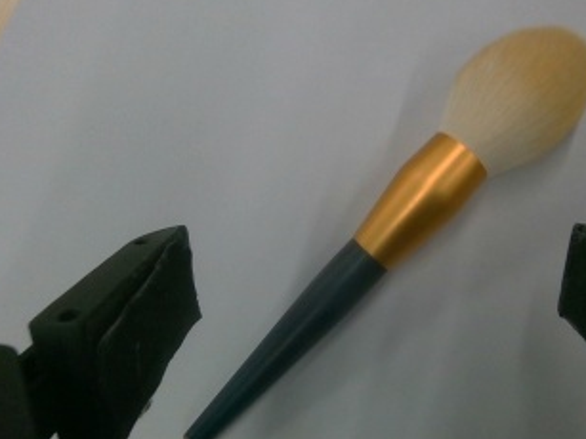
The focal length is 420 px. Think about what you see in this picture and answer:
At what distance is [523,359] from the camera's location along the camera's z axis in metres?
0.135

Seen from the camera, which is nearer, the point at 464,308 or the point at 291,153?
the point at 464,308

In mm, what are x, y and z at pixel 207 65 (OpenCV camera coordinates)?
(-37, -66, 183)

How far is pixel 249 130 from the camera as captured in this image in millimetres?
173

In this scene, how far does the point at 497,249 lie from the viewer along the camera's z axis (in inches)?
5.62

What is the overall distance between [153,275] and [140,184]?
11.0cm

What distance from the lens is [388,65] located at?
163 millimetres

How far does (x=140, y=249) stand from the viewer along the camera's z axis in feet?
0.281

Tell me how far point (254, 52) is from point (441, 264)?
117 millimetres

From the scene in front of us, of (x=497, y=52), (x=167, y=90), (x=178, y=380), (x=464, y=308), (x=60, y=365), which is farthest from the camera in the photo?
(x=167, y=90)

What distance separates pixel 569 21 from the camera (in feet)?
0.487

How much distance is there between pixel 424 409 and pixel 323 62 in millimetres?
139

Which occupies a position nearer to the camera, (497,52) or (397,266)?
(497,52)

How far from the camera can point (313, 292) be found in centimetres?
14.1

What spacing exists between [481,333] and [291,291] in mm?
71

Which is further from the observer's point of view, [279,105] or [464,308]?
[279,105]

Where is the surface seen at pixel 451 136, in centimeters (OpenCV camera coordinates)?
(5.0, -2.6, 12.7)

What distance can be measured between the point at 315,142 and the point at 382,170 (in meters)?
0.029

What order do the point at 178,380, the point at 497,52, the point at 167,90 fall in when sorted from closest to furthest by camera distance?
the point at 497,52
the point at 178,380
the point at 167,90

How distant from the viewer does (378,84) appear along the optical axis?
0.163 m

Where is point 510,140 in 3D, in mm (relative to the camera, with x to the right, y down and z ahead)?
(66, -24, 119)

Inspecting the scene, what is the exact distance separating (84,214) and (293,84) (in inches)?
4.09

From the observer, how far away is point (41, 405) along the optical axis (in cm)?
6.5
